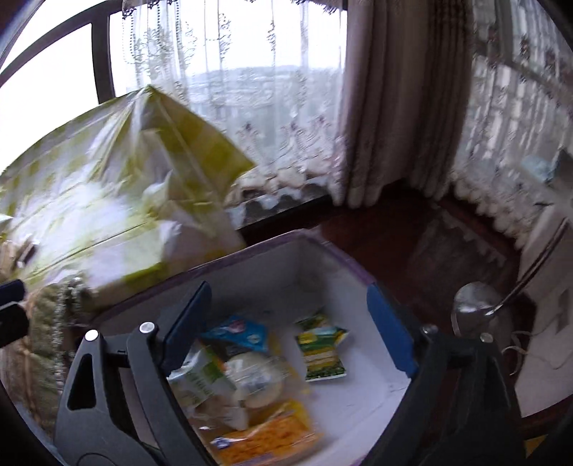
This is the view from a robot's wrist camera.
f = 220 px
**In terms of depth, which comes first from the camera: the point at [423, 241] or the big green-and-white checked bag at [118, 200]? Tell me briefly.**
Going with the big green-and-white checked bag at [118, 200].

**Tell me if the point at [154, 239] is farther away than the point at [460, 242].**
No

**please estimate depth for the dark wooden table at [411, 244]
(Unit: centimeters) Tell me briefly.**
109.0 cm from the camera.

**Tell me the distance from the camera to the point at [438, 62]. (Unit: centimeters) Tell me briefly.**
Approximately 75.0 cm.

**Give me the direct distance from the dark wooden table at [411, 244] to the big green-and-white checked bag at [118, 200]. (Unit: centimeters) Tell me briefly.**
Around 126.2 cm, point to point.

